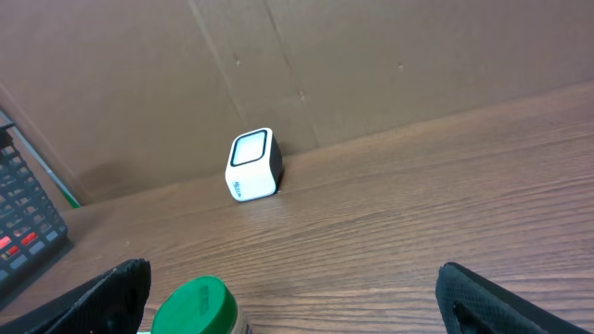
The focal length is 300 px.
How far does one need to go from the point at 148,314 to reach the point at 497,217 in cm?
43.2

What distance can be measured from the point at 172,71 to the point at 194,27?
0.113 m

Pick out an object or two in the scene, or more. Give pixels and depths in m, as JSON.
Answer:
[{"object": "jar", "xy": [194, 306], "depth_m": 0.244}, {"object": "scanner", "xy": [252, 164], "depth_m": 0.529}]

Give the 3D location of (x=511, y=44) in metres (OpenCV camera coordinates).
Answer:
(0.353, -0.196, 0.484)

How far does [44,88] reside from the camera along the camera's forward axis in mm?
749

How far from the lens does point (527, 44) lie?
1.573ft

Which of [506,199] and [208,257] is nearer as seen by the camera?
[506,199]

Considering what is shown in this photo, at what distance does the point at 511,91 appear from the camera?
0.517m

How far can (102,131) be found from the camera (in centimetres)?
77.6

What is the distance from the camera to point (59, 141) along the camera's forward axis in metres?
0.831

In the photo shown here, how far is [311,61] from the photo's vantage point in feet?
1.866

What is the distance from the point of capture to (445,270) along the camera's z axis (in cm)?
9.1

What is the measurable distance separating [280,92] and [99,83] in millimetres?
443

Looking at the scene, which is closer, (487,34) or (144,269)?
(144,269)

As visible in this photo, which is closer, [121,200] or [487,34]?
[487,34]

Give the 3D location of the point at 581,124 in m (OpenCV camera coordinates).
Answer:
(0.381, -0.054, 0.396)

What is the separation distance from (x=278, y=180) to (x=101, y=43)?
0.495m

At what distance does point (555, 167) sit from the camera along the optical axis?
13.66 inches
